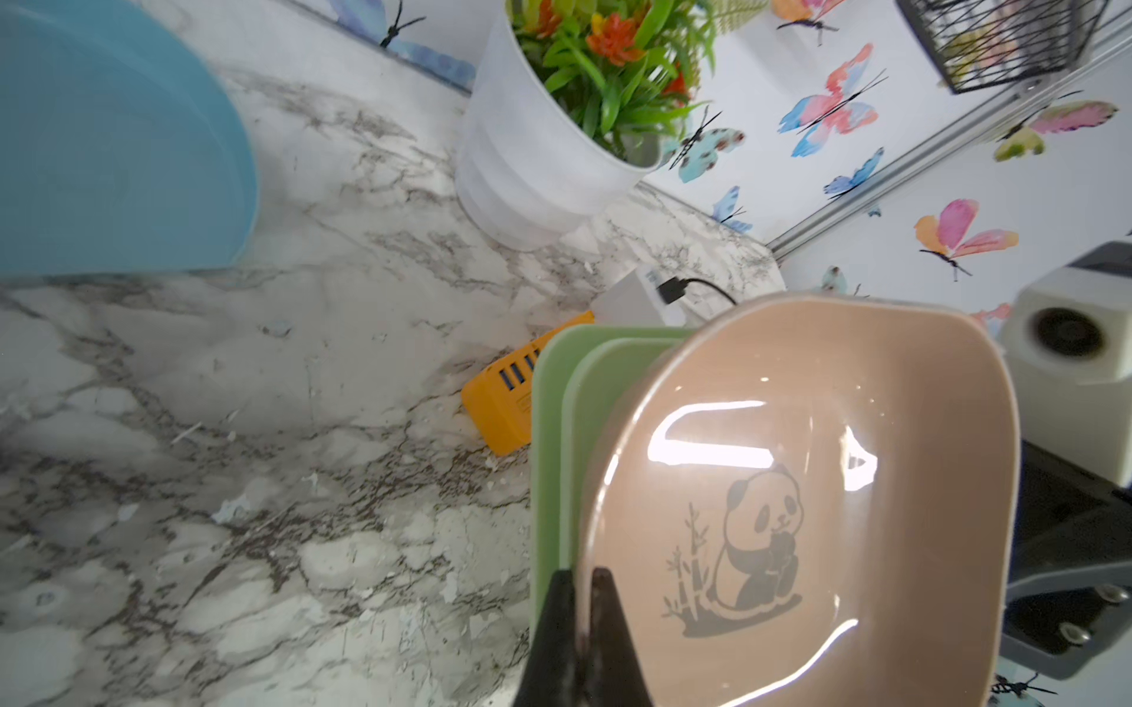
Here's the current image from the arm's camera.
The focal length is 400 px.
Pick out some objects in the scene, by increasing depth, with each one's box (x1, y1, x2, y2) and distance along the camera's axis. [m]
1. orange box: [462, 311, 595, 457], 0.225 m
2. potted artificial plant: [456, 0, 765, 250], 0.230 m

